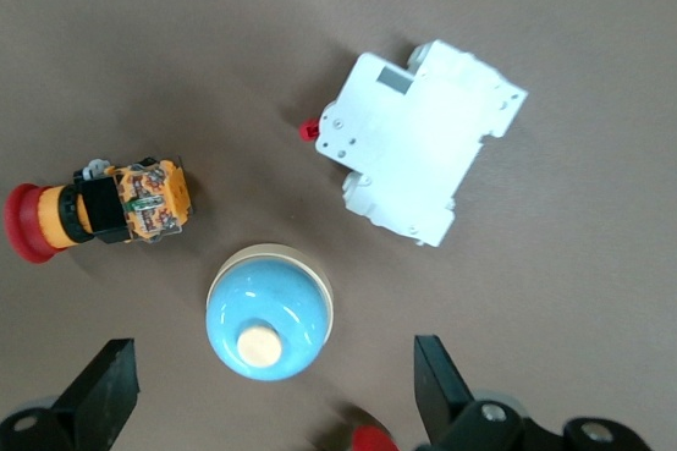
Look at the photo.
The distance from the gripper fingertips to the loose bell is what?
2 in.
